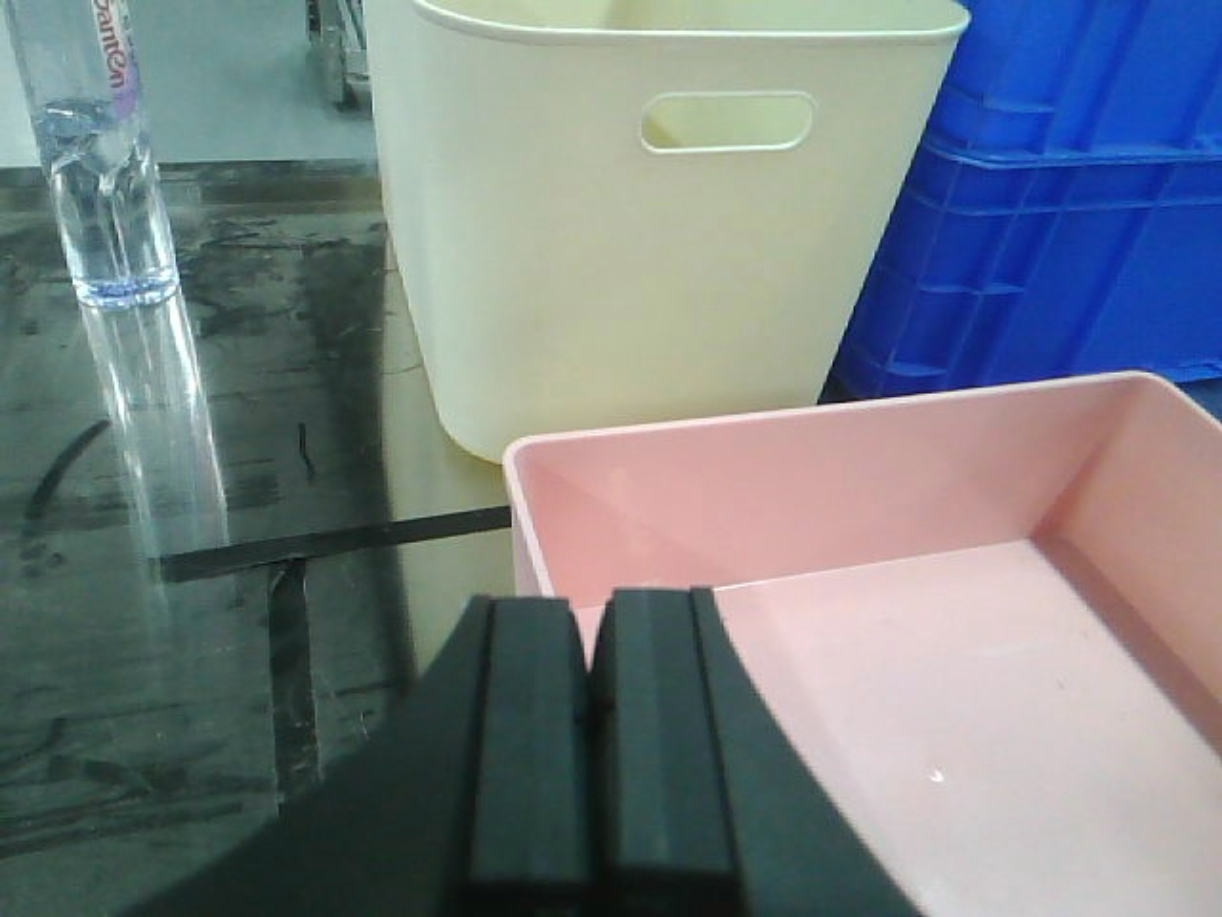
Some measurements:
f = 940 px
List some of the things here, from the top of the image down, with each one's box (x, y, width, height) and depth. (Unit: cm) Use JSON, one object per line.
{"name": "cream plastic bin", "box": [367, 0, 601, 460], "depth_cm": 41.0}
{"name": "clear plastic bottle", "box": [0, 0, 179, 309], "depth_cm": 51.8}
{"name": "blue plastic crate", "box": [930, 0, 292, 162], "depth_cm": 45.8}
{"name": "blue plastic crate", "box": [834, 141, 388, 256], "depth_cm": 53.2}
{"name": "pink plastic bin", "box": [506, 373, 716, 544], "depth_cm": 45.1}

